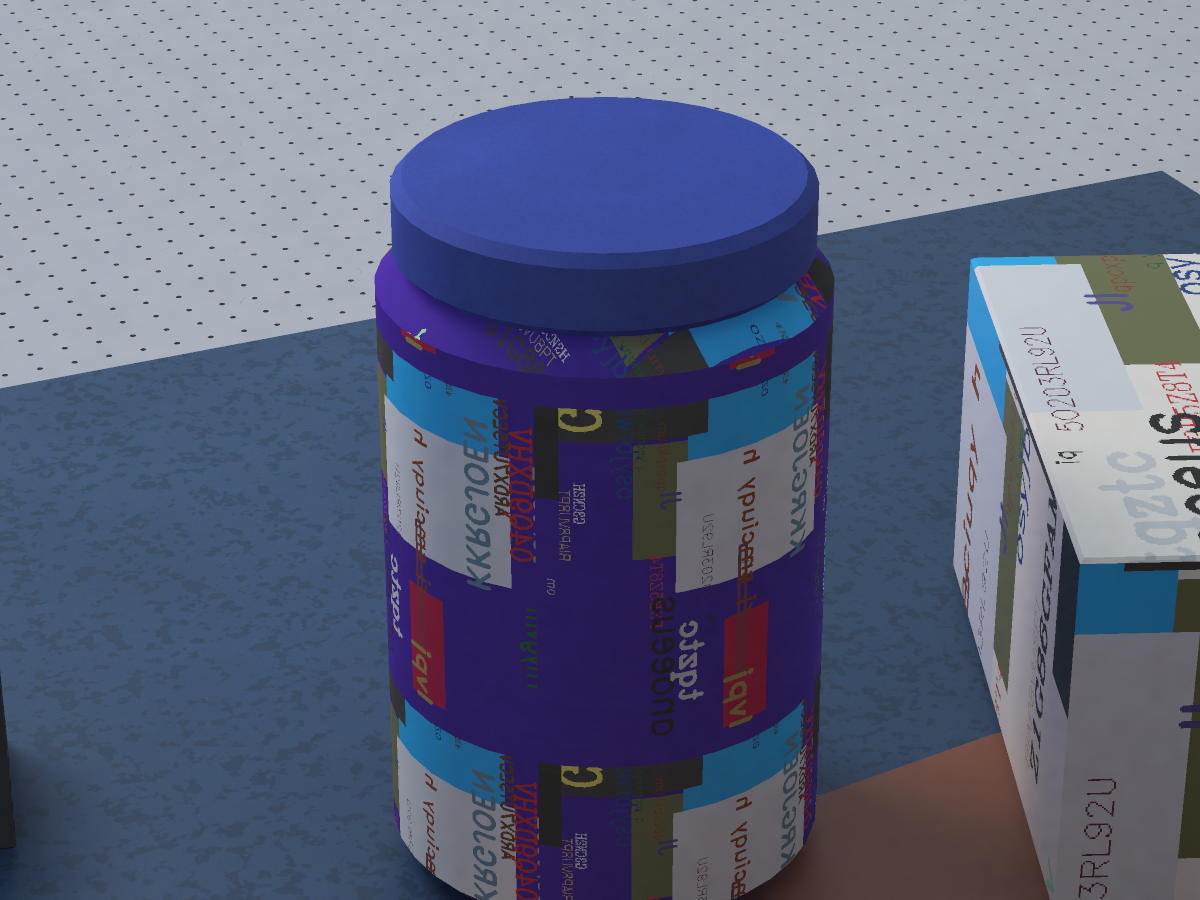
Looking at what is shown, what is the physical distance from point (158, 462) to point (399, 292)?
0.212 metres

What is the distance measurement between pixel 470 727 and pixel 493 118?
0.108 metres

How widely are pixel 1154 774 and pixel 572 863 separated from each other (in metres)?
0.105

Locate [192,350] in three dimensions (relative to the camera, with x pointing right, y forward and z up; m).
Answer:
(-0.338, 2.661, 0.083)

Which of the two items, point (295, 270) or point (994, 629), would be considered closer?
point (994, 629)

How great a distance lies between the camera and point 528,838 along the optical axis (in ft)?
1.865

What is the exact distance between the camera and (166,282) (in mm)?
2782

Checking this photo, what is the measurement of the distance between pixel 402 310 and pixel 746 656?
85mm

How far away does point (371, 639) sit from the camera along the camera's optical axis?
2.212 feet

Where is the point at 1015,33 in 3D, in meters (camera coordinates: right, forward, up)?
(0.432, 3.333, 0.433)

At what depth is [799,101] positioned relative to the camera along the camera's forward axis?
10.374 feet

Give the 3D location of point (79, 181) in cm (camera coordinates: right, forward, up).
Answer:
(-48.4, 298.4, 25.0)

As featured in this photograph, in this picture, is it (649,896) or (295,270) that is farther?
(295,270)

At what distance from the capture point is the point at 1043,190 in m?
2.961

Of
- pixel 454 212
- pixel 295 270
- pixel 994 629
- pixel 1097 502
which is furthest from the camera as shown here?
pixel 295 270

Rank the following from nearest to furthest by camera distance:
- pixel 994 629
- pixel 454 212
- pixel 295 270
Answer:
pixel 454 212, pixel 994 629, pixel 295 270

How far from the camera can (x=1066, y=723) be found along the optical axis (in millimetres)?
569

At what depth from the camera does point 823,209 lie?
2.922 meters

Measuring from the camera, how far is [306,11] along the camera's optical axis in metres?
3.396

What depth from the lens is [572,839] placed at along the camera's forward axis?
56.6 cm

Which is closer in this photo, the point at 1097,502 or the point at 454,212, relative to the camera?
the point at 454,212

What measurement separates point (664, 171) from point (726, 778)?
0.354 feet

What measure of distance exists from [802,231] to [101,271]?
2.315 metres
